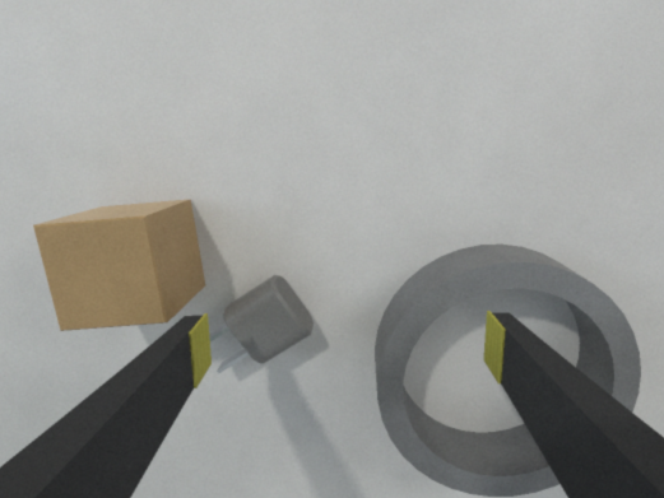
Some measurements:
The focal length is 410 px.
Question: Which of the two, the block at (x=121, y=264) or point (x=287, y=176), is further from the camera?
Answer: Point (x=287, y=176)

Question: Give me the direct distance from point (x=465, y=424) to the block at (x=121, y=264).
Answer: 15.1 cm

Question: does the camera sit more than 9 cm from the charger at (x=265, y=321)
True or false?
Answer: True

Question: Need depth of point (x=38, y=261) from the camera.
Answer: 17.3 cm

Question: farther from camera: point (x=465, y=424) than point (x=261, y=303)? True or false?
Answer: True

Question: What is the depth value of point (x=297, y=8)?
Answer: 14.2 cm

